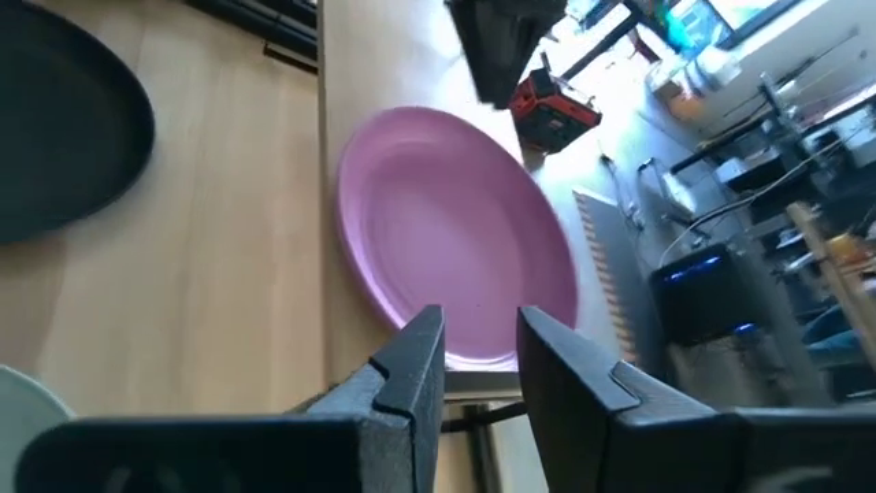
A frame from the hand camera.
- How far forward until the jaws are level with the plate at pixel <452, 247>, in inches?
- Estimated 7.5 inches.
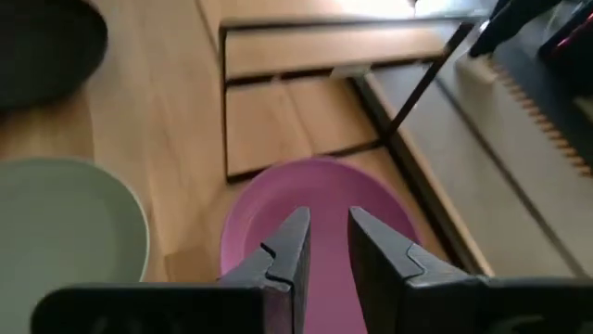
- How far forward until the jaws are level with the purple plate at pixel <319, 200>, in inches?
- Estimated 7.6 inches.
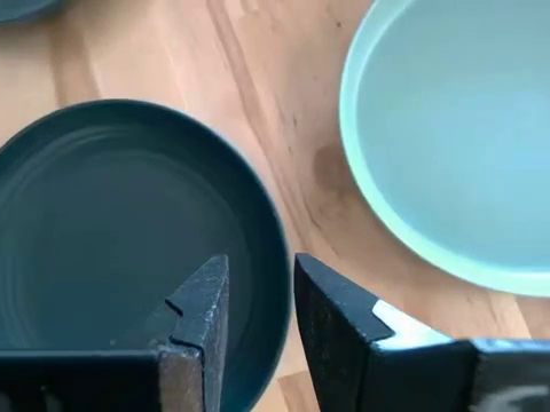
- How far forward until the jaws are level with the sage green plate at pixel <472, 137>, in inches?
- Estimated 4.1 inches.
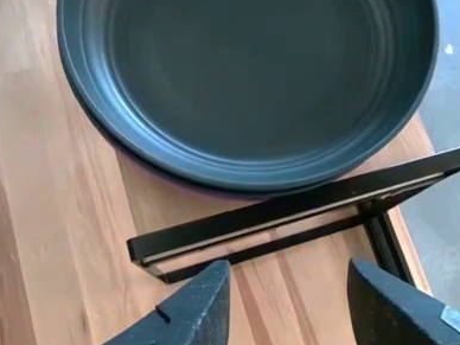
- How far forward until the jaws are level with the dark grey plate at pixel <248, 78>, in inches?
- Estimated 5.0 inches.
